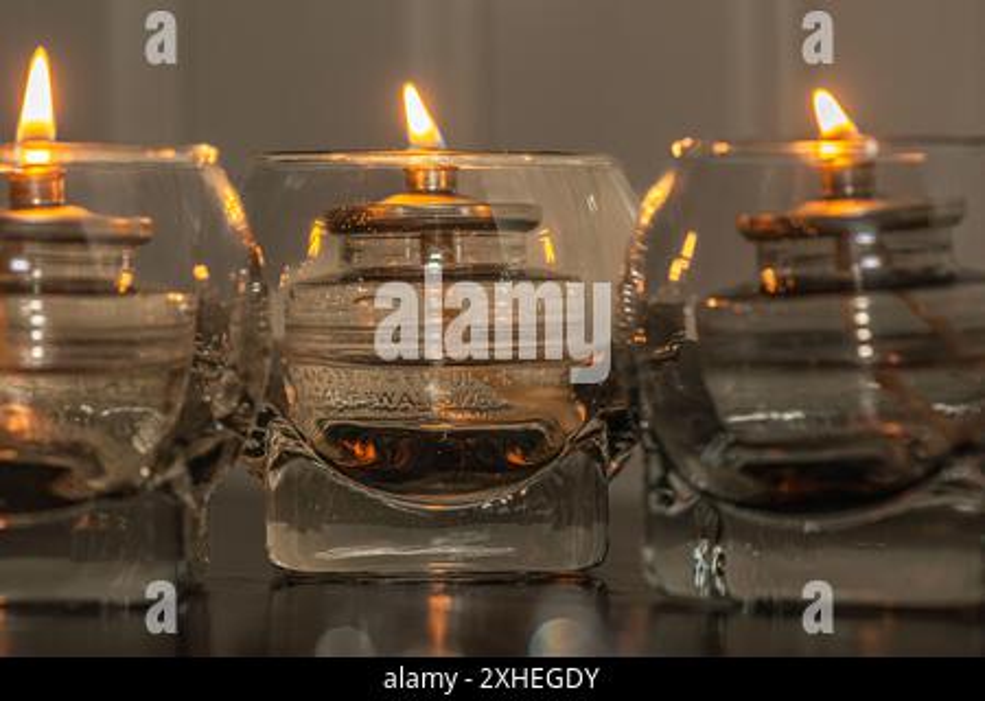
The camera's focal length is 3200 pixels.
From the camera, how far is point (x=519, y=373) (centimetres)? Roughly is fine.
around 65 cm

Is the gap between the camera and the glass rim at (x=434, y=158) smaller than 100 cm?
yes

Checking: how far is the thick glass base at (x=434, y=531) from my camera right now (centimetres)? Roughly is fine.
around 65 cm

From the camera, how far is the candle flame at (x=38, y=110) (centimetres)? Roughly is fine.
around 64 cm

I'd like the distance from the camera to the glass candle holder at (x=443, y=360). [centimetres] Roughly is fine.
around 64 cm

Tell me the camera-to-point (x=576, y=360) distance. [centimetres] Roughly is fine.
around 65 cm

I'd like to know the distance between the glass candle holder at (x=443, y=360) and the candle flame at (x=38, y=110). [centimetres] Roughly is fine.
around 10 cm

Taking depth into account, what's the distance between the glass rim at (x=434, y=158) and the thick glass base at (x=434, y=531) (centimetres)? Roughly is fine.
around 8 cm

